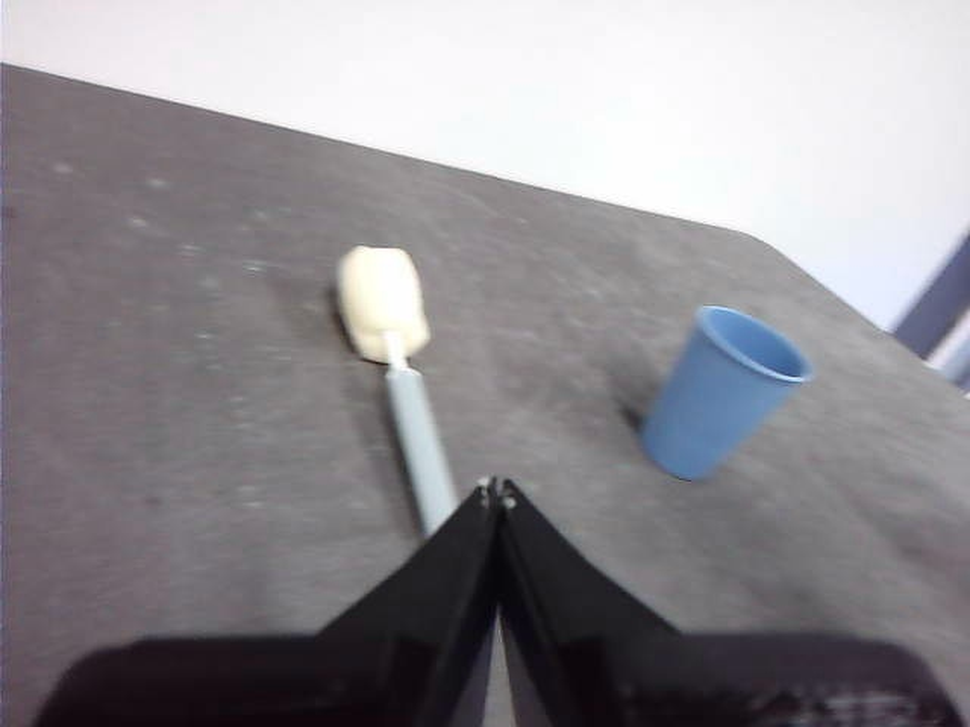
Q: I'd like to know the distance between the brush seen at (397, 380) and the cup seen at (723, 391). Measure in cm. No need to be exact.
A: ~21 centimeters
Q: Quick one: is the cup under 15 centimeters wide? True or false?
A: True
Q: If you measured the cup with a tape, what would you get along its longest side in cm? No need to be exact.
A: About 13 centimeters, I think.
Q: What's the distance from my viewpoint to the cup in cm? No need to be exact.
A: It's 45 centimeters away.
